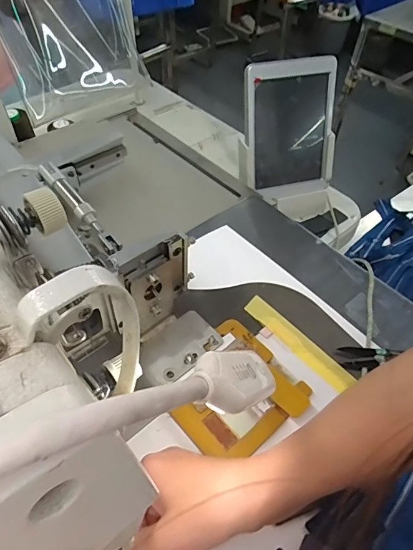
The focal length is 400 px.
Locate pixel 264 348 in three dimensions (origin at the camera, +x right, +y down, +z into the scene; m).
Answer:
(0.058, 0.074, 0.403)

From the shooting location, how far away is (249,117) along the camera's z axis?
612 mm

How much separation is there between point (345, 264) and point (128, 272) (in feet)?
0.915

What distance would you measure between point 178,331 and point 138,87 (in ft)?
2.354

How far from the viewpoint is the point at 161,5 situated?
4.155ft

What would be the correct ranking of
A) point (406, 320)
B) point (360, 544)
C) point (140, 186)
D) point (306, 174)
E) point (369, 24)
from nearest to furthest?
point (360, 544) < point (406, 320) < point (140, 186) < point (306, 174) < point (369, 24)

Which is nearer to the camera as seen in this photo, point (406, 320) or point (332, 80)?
point (406, 320)

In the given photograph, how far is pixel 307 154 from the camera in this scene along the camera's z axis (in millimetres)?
670

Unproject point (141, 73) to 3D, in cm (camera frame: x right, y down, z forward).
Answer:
(-14.3, -44.2, 88.1)

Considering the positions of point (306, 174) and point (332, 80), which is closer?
point (332, 80)

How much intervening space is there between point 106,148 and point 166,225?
0.131 m

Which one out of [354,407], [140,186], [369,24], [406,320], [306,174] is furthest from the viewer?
[369,24]

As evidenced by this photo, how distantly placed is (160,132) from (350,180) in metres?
1.521

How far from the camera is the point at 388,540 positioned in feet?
0.999

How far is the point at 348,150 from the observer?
1.874 metres

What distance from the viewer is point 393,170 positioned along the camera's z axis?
6.518ft

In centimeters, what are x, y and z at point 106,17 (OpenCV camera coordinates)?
(-19.7, -50.6, 79.1)

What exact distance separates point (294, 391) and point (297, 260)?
0.576 ft

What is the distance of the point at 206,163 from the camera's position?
620mm

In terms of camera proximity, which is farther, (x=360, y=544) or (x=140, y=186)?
(x=140, y=186)

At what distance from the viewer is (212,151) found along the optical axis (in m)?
0.837

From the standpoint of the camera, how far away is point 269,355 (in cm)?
40.1

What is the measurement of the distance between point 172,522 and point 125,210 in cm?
42.1
